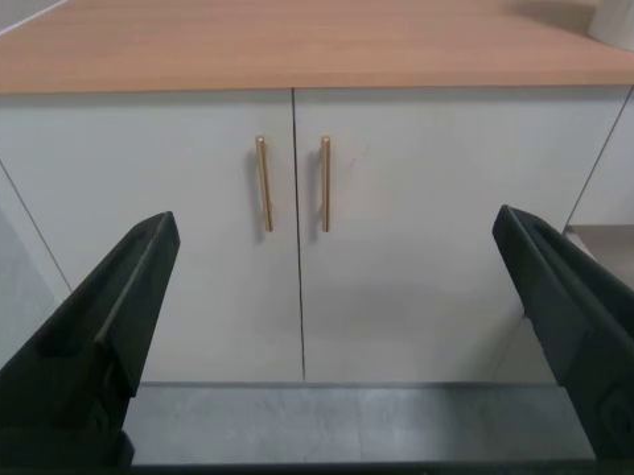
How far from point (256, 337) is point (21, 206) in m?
0.448

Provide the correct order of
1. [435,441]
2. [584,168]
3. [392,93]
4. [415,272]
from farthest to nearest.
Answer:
[435,441] → [415,272] → [584,168] → [392,93]

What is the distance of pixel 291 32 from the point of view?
63.3 cm

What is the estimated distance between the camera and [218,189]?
23.35 inches

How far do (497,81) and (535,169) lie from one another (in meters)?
0.151

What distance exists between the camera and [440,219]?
2.077ft

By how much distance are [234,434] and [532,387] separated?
0.714 metres

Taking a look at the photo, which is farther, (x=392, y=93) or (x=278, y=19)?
(x=278, y=19)

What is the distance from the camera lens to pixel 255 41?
23.31 inches

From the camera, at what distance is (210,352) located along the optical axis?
85.0 centimetres

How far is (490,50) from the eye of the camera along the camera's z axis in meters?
0.562

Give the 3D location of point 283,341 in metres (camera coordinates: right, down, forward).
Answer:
(-0.067, 0.202, 0.828)

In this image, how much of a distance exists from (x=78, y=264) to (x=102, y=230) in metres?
0.097

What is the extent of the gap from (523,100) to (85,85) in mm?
514

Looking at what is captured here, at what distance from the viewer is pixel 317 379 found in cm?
92.4

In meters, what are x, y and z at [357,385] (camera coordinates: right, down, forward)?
(0.095, 0.358, 1.027)

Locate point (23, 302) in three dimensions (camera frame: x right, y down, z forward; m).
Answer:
(-0.466, 0.104, 0.658)

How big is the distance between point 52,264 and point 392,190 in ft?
1.833

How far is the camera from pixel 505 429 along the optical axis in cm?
96.2

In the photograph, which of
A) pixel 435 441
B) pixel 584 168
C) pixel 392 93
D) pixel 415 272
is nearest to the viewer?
pixel 392 93

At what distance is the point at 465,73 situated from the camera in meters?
0.488

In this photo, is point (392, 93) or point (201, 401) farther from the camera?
point (201, 401)
